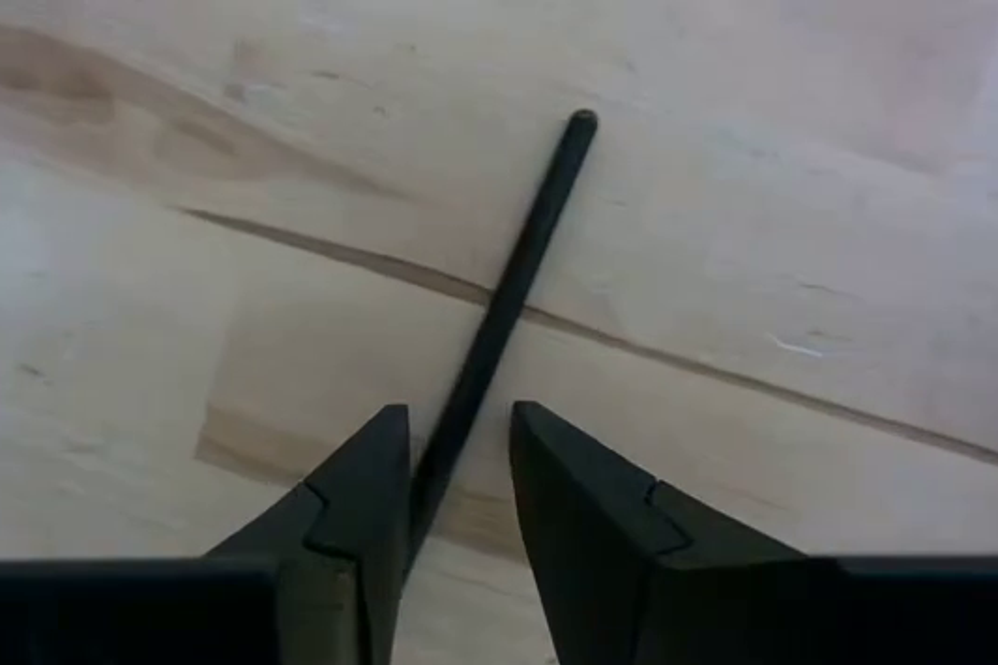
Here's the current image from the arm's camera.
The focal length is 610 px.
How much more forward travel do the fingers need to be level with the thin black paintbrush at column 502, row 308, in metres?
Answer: 0.007
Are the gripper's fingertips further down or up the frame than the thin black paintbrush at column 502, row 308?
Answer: Down.
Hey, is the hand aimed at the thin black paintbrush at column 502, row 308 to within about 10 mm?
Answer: No.
